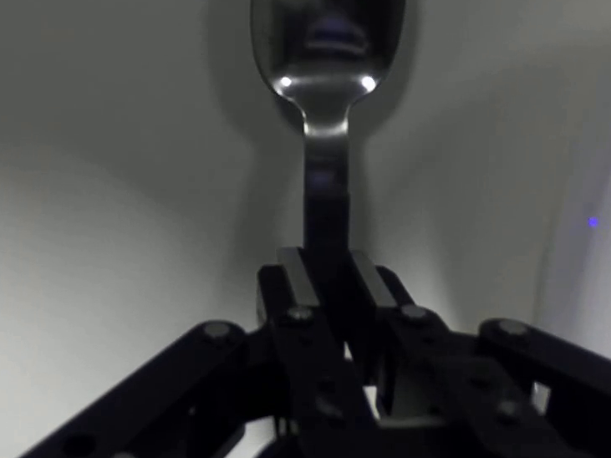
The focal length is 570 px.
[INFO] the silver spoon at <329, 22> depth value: 6 in
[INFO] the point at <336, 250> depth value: 6 in
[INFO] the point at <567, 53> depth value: 7 in
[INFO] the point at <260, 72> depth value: 6 in
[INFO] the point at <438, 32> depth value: 7 in
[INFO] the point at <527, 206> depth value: 7 in
